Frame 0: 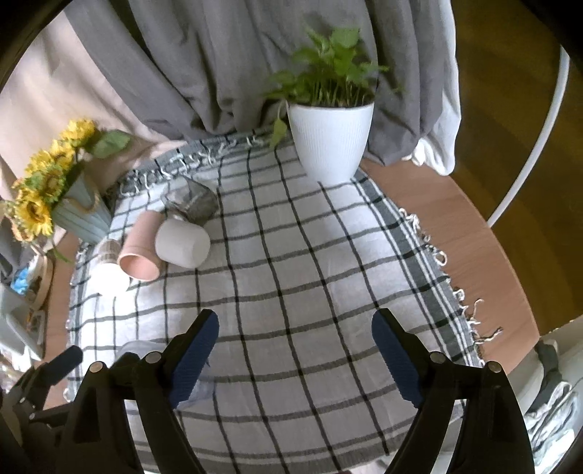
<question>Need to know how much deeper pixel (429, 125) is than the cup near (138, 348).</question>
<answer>~80 mm</answer>
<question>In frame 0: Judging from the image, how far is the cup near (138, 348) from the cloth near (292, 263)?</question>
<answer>~268 mm</answer>
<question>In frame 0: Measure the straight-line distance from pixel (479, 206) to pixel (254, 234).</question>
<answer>~446 mm</answer>
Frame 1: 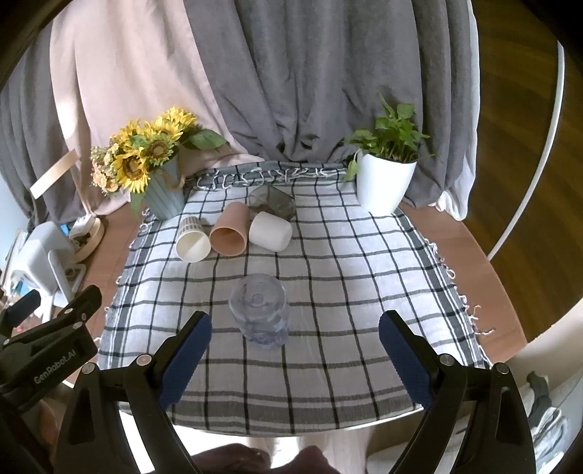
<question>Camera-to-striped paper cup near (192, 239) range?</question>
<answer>~409 mm</answer>
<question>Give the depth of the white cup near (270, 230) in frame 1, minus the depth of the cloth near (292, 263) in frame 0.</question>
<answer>100 mm</answer>
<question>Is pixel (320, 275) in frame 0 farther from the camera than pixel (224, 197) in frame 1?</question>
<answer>No</answer>
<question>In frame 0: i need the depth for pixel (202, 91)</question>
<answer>~341 mm</answer>
